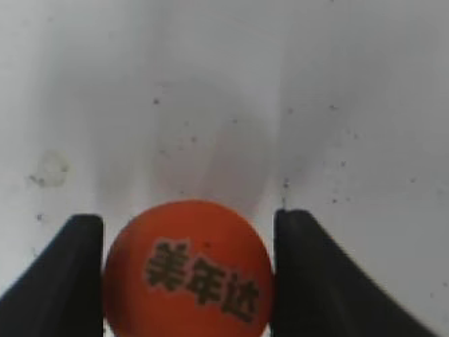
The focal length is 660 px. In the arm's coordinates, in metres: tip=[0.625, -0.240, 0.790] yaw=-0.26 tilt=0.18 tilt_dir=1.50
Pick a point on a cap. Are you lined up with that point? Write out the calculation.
Cap: pixel (190, 286)
Going straight down, the gripper lands at: (192, 267)
Offset right in the picture ≈ 0.000 m
Offset up in the picture ≈ 0.005 m (measured parallel to the ground, though from here the point appears below the landing spot)
Picture right, in the arm's axes = (cos(yaw), sin(yaw)) = (cos(-0.26), sin(-0.26)) = (0.966, -0.257)
Picture up, in the arm's axes = (-sin(yaw), cos(yaw)) = (0.257, 0.966)
Move = offset right * picture right + offset up * picture up = 0.000 * (0.966, -0.257) + 0.005 * (0.257, 0.966) = (0.001, 0.005) m
Target = tip + move = (0.625, -0.240) + (0.001, 0.005) = (0.626, -0.235) m
Length of the move = sqrt(0.001^2 + 0.005^2) = 0.005 m
Lined up (within 0.02 m)? 0.005 < 0.02, so yes
